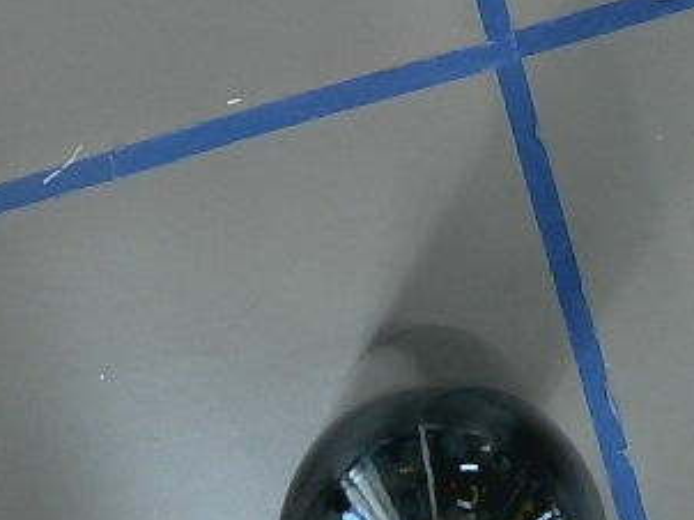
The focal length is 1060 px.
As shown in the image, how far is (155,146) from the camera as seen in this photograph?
379 mm

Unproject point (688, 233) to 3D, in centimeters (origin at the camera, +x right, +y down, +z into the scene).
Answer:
(12.1, -0.9, 36.8)

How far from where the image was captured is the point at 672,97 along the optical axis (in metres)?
0.365

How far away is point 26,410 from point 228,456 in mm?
73

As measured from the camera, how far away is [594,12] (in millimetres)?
366

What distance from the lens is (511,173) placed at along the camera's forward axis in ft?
1.218

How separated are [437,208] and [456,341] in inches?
1.87

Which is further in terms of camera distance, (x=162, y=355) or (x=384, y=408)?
(x=162, y=355)

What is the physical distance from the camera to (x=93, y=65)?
0.379 meters

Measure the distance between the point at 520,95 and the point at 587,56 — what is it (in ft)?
0.089

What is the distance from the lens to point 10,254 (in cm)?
38.5

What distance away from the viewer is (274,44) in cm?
37.4

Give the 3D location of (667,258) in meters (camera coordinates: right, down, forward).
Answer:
(0.114, 0.000, 0.369)

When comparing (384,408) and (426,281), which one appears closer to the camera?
(384,408)

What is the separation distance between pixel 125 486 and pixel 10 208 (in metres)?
0.106

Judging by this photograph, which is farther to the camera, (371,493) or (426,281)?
(426,281)

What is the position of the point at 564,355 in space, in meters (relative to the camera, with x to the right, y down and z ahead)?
(0.077, 0.034, 0.374)

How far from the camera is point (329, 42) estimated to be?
373mm

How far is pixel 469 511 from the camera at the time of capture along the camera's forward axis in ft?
0.697

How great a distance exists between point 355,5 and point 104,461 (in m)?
0.184

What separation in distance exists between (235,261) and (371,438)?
6.33 inches
